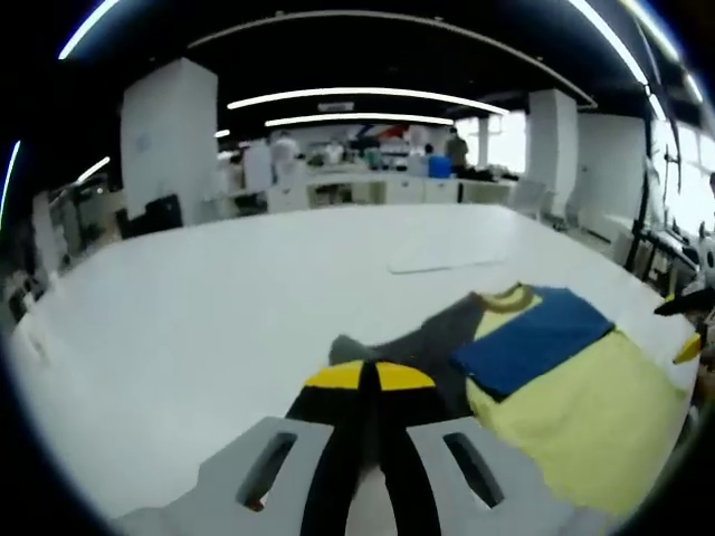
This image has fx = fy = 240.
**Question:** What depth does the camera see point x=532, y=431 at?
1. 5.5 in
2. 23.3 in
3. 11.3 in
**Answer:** 1.

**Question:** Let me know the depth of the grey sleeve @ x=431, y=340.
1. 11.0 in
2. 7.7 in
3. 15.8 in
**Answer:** 1.

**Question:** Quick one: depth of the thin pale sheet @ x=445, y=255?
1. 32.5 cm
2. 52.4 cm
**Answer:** 2.

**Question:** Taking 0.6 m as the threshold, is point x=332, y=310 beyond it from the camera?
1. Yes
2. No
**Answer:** 2.

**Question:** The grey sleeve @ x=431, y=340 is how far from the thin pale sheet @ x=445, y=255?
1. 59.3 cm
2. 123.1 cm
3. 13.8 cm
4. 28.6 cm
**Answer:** 4.

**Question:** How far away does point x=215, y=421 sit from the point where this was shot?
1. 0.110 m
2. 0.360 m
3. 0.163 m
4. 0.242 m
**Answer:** 3.

